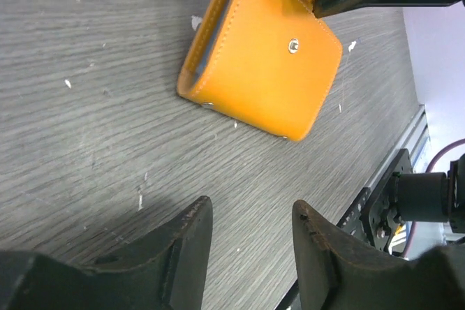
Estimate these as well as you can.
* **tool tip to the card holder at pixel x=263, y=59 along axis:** 0.07 m
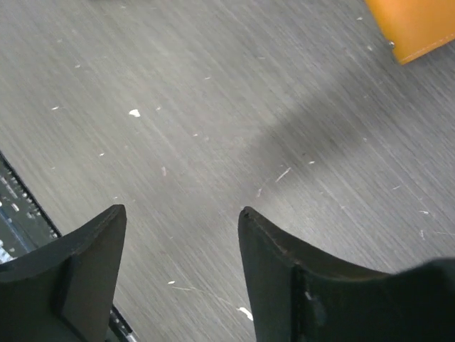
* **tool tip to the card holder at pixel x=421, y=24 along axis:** 0.11 m
